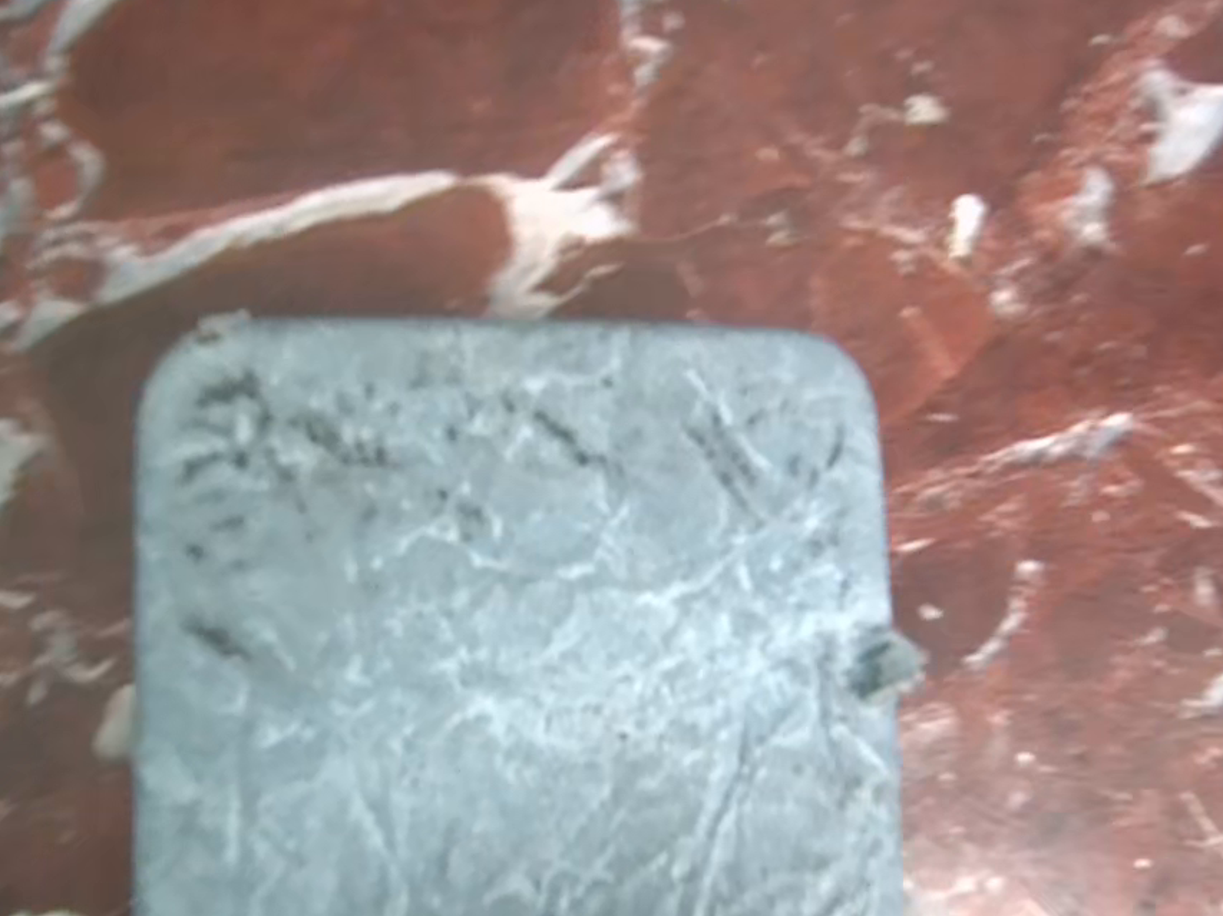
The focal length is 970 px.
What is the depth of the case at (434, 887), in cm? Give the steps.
Physical size ≈ 6.0 cm
Edges: (135, 889), (902, 885)
Size in pixels = √((902 - 135)² + (889 - 885)²) = 767 px
Depth = focal length · physical size / size in pixels = 970 · 6.0 / 767 = 7.6 cm
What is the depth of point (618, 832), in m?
0.076
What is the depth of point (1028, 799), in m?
0.123
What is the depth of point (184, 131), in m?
0.116
